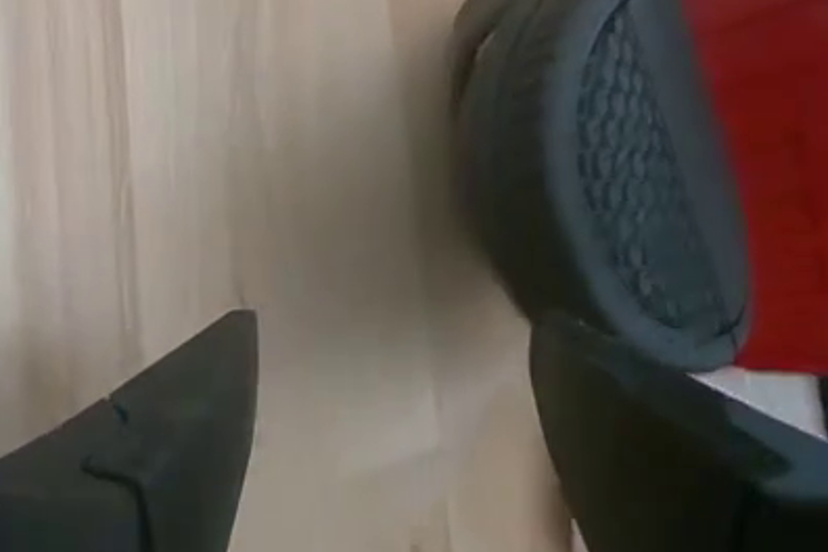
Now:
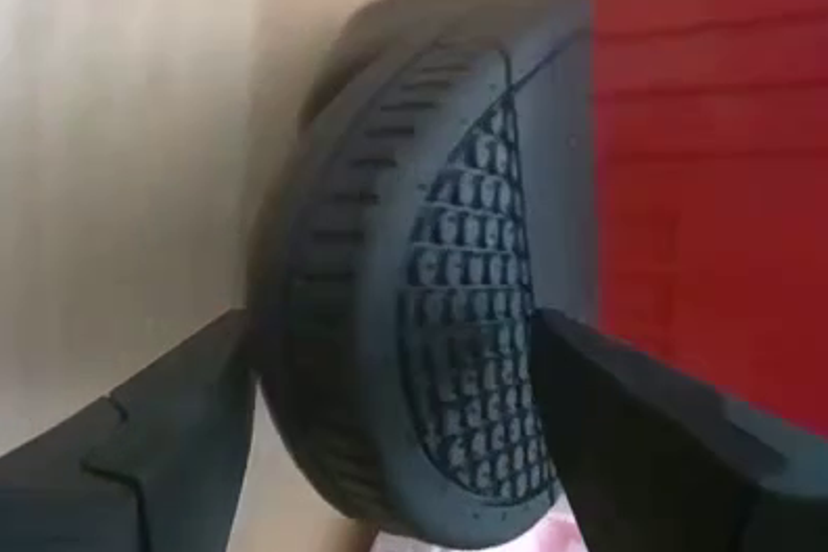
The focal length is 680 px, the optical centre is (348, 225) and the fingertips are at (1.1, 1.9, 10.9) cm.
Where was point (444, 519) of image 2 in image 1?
[642, 336]
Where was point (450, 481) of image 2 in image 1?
[643, 308]
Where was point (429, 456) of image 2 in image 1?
[623, 282]
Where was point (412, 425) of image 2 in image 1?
[607, 252]
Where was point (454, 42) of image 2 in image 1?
out of view
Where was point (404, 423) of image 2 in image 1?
[600, 249]
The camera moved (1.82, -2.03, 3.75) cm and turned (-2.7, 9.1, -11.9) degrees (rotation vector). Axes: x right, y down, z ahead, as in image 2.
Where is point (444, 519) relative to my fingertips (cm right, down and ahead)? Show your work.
In image 1: (642, 336)
Lens distortion: small
Without the rotation = (642, 336) rotated by (2.7, -9.1, 11.9) degrees = (496, 343)
Shift in y = 343 - 519 = -176 px
Pixels from centre = 343 - 225 = 118 px
Depth = (focal length × move down - pixels from centre × move ahead) / shift = (680 × (-2.03) - 118 × 3.75) / (-176) = (-1380.4 - 442.5) / (-176) = -1822.9 / (-176) = 10.4 cm
Right of the camera = (x - centre x) × depth / focal length = (444 - 348) × 10.4 / 680 = 1.5 cm
Down from the camera = (y - centre y) × depth / focal length = (519 - 225) × 10.4 / 680 = 4.5 cm
Offset = (right, down, depth) - fingertips = (1.5, 4.5, 10.4) - (1.1, 1.9, 10.9) = (0.4, 2.6, -0.5) cm
Between the fingers? no
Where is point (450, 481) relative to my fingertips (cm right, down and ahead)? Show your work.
In image 1: (643, 308)
Lens distortion: small
Without the rotation = (643, 308) rotated by (2.7, -9.1, 11.9) degrees = (503, 317)
Shift in y = 317 - 481 = -164 px
Pixels from centre = 317 - 225 = 92 px
Depth = (focal length × move down - pixels from centre × move ahead) / shift = (680 × (-2.03) - 92 × 3.75) / (-164) = (-1380.4 - 345) / (-164) = -1725.4 / (-164) = 10.5 cm
Right of the camera = (x - centre x) × depth / focal length = (450 - 348) × 10.5 / 680 = 1.6 cm
Down from the camera = (y - centre y) × depth / focal length = (481 - 225) × 10.5 / 680 = 4.0 cm
Offset = (right, down, depth) - fingertips = (1.6, 4.0, 10.5) - (1.1, 1.9, 10.9) = (0.5, 2.1, -0.4) cm
Between the fingers? no
